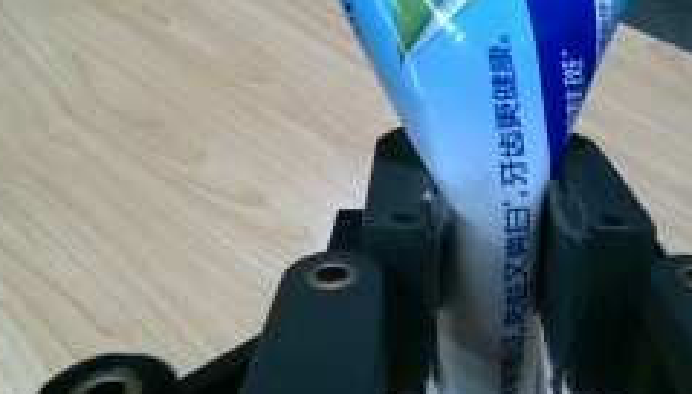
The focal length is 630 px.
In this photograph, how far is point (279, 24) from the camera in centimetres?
42.3

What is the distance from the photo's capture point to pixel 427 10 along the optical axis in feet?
0.27

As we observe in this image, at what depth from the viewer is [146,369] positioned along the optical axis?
6.6 cm

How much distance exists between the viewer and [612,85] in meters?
0.35

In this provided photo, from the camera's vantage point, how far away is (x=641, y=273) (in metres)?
0.07

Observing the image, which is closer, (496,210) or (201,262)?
(496,210)

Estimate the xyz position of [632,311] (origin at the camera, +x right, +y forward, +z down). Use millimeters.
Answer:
(35, 75, 14)

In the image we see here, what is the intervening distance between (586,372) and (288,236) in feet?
0.84

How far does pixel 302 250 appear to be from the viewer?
0.32 m

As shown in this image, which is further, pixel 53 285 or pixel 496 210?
pixel 53 285

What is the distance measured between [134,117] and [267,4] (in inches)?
4.70

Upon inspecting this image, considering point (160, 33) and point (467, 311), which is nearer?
point (467, 311)

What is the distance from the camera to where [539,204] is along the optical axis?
8.6cm

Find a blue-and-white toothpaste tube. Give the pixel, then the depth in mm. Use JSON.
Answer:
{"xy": [499, 53], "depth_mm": 82}

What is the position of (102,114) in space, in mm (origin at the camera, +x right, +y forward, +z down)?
(-144, 398, -51)

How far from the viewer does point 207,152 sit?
14.47 inches

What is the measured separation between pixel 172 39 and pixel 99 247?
0.16 m

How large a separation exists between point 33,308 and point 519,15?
1.018ft
